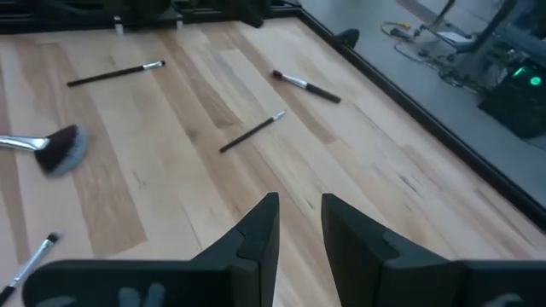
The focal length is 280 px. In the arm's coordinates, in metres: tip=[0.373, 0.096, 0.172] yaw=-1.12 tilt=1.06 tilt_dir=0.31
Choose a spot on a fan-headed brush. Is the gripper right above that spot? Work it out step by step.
Fan-headed brush: at (55, 145)
Going straight down, the gripper lands at: (235, 304)
Gap right in the picture ≈ -0.215 m
Gap up in the picture ≈ 0.146 m
Picture right, in the arm's axes = (cos(yaw), sin(yaw)) = (cos(-1.12), sin(-1.12)) = (0.436, -0.900)
Picture up, in the arm's axes = (-sin(yaw), cos(yaw)) = (0.900, 0.436)
Move = gap right × picture right + gap up × picture up = -0.215 × (0.436, -0.900) + 0.146 × (0.900, 0.436) = (0.038, 0.257) m
Goal = tip + move = (0.373, 0.096) + (0.038, 0.257) = (0.411, 0.353) m
Length of the move = √(0.038² + 0.257²) = 0.260 m
Lined up (within 0.02 m)? 0.260 ≥ 0.02, so no
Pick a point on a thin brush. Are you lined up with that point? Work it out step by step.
Thin brush: at (115, 74)
Going straight down, the gripper lands at: (235, 304)
Gap right in the picture ≈ -0.207 m
Gap up in the picture ≈ 0.301 m
Picture right, in the arm's axes = (cos(yaw), sin(yaw)) = (cos(-1.12), sin(-1.12)) = (0.436, -0.900)
Picture up, in the arm's axes = (-sin(yaw), cos(yaw)) = (0.900, 0.436)
Move = gap right × picture right + gap up × picture up = -0.207 × (0.436, -0.900) + 0.301 × (0.900, 0.436) = (0.181, 0.318) m
Goal = tip + move = (0.373, 0.096) + (0.181, 0.318) = (0.554, 0.414) m
Length of the move = √(0.181² + 0.318²) = 0.366 m
Lined up (within 0.02 m)? 0.366 ≥ 0.02, so no
